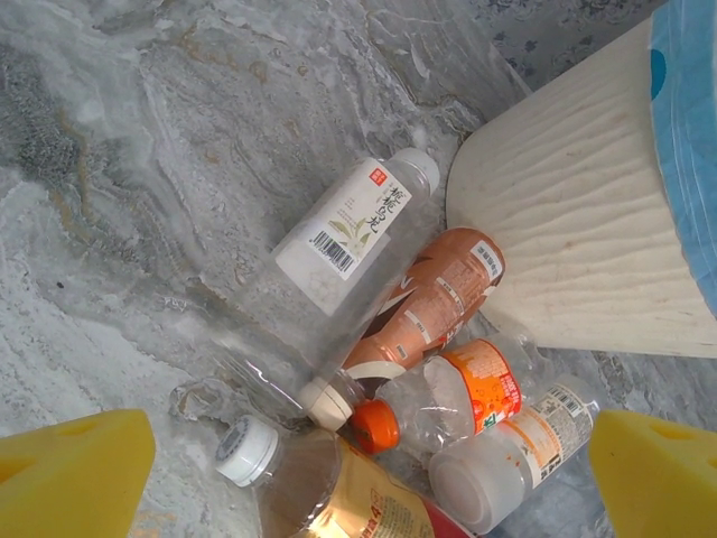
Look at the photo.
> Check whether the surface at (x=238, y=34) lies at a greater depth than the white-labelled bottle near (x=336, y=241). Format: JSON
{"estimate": true}
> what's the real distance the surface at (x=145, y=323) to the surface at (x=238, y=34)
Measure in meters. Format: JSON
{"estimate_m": 0.197}
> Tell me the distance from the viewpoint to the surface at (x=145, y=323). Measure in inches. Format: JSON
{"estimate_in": 9.2}
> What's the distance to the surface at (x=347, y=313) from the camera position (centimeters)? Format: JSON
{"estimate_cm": 30.4}
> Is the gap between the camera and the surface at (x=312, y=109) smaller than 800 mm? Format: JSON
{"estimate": true}
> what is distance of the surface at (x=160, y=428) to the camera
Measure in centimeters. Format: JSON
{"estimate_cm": 23.0}
